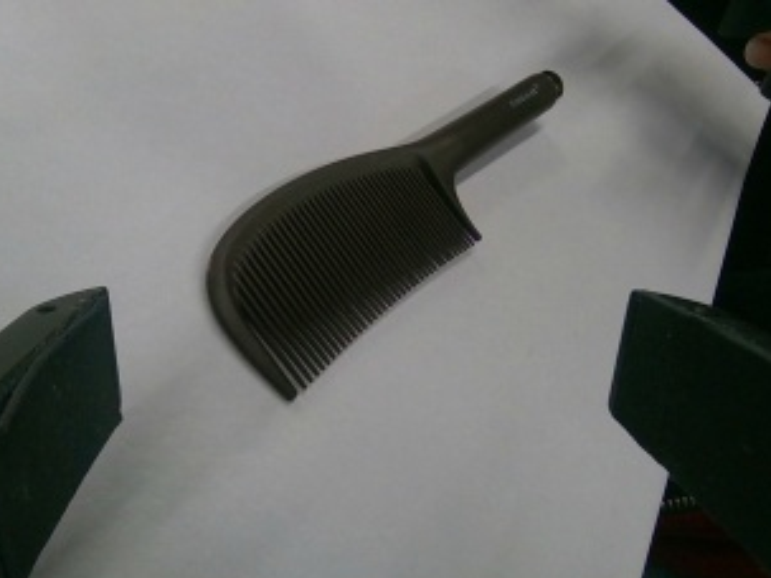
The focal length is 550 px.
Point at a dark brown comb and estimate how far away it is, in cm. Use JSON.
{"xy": [323, 254], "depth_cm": 17.2}
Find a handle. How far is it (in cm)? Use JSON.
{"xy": [462, 140], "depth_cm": 21.9}
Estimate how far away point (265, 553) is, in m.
0.128
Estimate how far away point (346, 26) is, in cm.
24.7
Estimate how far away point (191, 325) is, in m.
0.147
